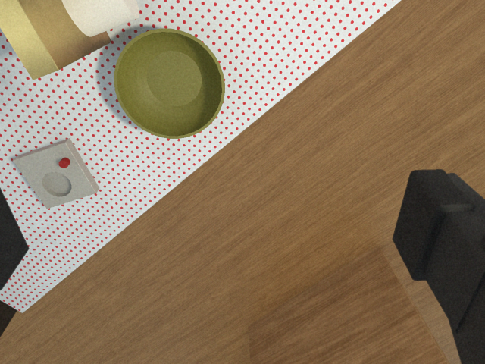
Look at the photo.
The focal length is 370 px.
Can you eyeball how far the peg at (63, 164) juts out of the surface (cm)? 0.8
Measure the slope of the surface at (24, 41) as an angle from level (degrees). 0
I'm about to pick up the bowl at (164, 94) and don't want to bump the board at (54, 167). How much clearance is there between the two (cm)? 8.9
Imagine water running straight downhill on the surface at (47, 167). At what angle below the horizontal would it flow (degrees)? 0
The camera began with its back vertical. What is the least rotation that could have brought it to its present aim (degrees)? 61
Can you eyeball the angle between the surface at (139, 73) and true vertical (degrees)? 51
